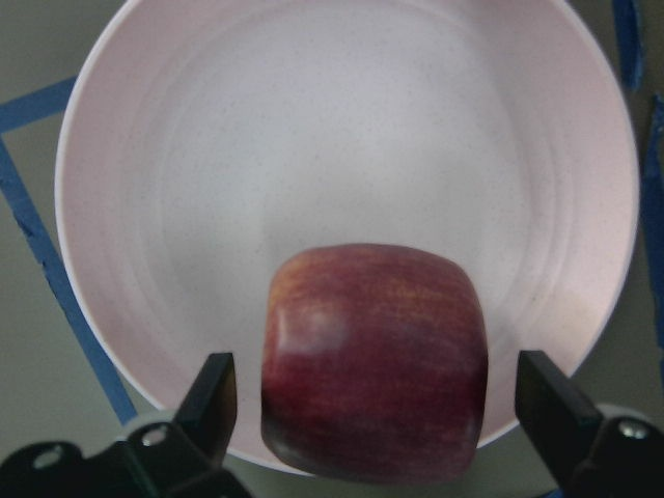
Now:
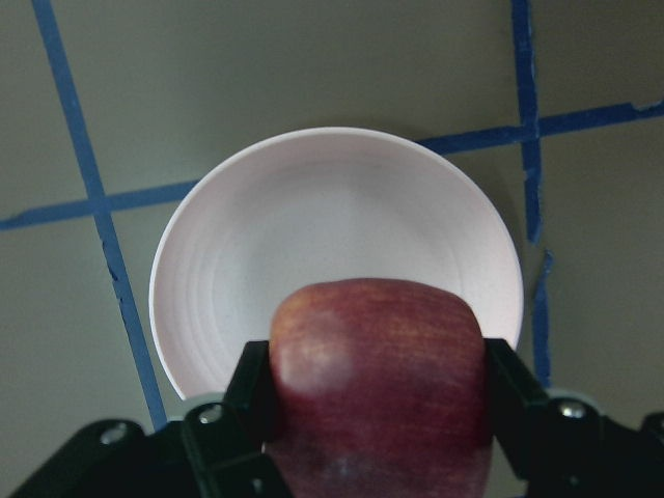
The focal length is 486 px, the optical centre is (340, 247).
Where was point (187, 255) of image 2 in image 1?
[109, 176]
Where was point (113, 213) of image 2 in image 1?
[5, 135]
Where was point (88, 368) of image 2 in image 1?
[23, 364]
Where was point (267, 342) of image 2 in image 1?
on the gripper
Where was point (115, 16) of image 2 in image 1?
out of view
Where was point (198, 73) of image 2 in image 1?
out of view
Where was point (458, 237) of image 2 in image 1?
[518, 87]
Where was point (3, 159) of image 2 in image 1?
out of view
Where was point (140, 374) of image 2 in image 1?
[92, 362]
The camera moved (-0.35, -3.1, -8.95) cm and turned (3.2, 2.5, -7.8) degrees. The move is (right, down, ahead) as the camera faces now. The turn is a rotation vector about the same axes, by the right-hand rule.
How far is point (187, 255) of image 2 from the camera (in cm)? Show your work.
Match in image 1: (109, 176)
Lens distortion: small
With the camera's turn undone = (109, 176) rotated by (-3.2, -2.5, 7.8) degrees = (95, 170)
Shift in x = 95 - 187 = -92 px
Pixels from centre = 95 - 340 = -245 px
Depth = (focal length · move right - pixels from centre · move ahead) / shift = (486 · (-0.35) - (-245) · (-8.95)) / (-92) = (-170.1 - 2192.75) / (-92) = -2362.85 / (-92) = 25.7 cm
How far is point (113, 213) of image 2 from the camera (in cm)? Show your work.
Match in image 1: (5, 135)
Lens distortion: small
With the camera's turn undone = (5, 135) rotated by (-3.2, -2.5, 7.8) degrees = (-5, 114)
Shift in x = -5 - 113 = -118 px
Pixels from centre = -5 - 340 = -345 px
Depth = (focal length · move right - pixels from centre · move ahead) / shift = (486 · (-0.35) - (-345) · (-8.95)) / (-118) = (-170.1 - 3087.75) / (-118) = -3257.85 / (-118) = 27.6 cm
